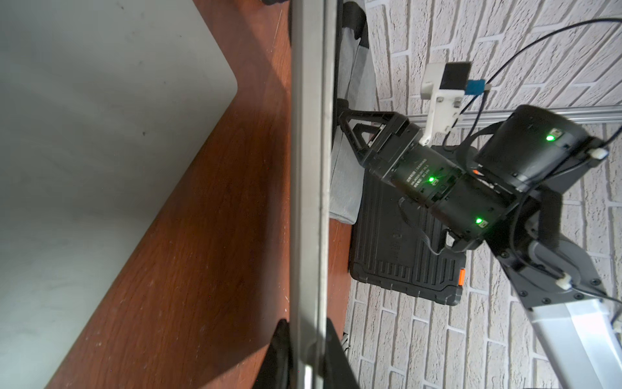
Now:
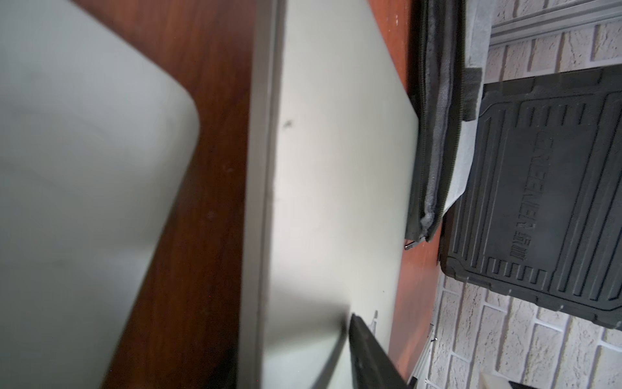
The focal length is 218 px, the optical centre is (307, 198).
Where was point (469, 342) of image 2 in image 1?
[373, 344]
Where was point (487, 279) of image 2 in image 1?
[378, 278]
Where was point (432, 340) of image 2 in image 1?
[347, 348]
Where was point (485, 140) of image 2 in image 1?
[374, 179]
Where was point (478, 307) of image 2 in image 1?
[378, 312]
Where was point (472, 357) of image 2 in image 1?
[375, 358]
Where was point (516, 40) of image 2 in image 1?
hidden
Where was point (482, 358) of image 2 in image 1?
[382, 358]
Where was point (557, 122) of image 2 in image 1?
hidden
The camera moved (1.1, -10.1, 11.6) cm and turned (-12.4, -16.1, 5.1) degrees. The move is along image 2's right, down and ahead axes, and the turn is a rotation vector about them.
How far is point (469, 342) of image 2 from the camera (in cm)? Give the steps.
Match in image 1: (373, 344)
Lens distortion: small, but non-square pixels can throw off triangulation
Estimated depth ≈ 61.4 cm
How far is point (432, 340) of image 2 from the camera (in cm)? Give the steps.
Match in image 1: (347, 348)
Lens distortion: small, but non-square pixels can throw off triangulation
Estimated depth ≈ 67.3 cm
